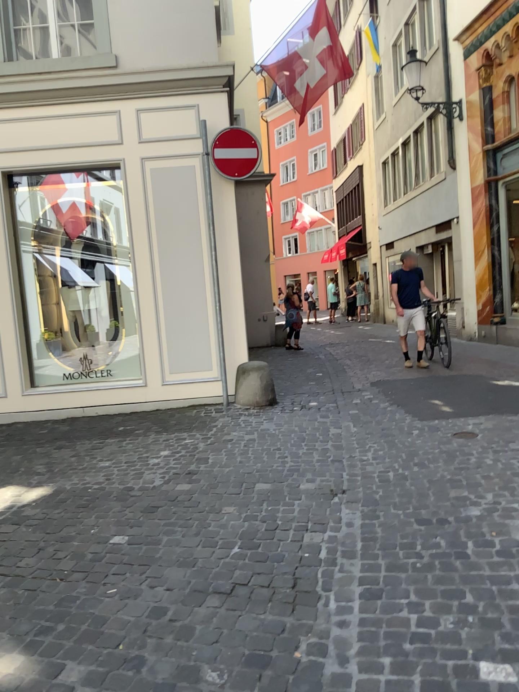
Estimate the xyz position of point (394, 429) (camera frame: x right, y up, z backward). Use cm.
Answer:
(115, -74, -490)

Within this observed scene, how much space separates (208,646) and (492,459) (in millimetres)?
2471

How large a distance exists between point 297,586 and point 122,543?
3.48 feet

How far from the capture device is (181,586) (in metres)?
2.63

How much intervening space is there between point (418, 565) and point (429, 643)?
1.87 ft

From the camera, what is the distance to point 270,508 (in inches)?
136

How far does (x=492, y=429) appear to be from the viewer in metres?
4.50

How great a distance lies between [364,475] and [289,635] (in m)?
1.79

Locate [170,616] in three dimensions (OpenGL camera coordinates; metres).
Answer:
(-0.38, -1.14, -2.40)

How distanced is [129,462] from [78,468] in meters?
0.39

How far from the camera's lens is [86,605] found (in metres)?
2.51

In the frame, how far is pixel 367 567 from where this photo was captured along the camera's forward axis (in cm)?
269

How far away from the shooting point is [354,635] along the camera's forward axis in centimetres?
220

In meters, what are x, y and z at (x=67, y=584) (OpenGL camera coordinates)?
(-0.91, -1.14, -2.71)

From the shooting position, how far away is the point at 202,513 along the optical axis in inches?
135

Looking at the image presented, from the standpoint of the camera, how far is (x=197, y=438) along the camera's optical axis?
4992mm

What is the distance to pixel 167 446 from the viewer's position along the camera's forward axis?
481 cm
